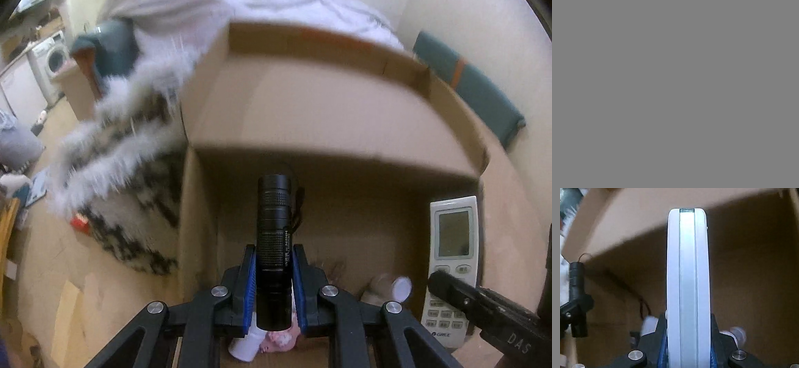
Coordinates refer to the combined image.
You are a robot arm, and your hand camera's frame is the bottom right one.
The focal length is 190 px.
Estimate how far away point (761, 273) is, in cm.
20.7
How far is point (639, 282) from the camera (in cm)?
30.3
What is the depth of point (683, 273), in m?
0.095
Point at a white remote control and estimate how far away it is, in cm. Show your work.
Position in the image: (687, 317)
Opposite edges: (666, 318), (711, 317)
Apparent size = √((711 - 666)² + (318 - 317)²) = 45 px
Actual size ≈ 2.2 cm
Depth = focal length · actual size / apparent size = 190 · 2.2 / 45 = 9.3 cm
